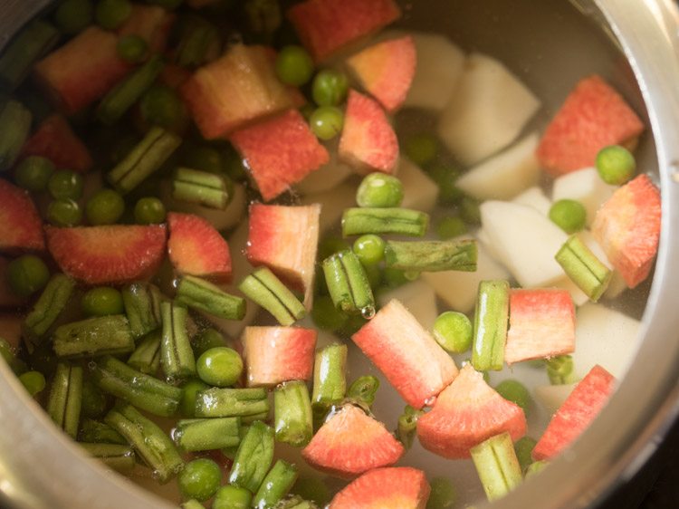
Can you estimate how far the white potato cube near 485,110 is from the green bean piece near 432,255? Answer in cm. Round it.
About 4 centimeters
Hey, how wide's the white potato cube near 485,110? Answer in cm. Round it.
About 2 centimeters
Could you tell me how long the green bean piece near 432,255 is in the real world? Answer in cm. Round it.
About 2 centimeters
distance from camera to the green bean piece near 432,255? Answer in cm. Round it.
About 26 centimeters
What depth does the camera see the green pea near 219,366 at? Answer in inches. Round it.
About 10 inches
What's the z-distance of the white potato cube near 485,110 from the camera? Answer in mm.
About 279 millimeters
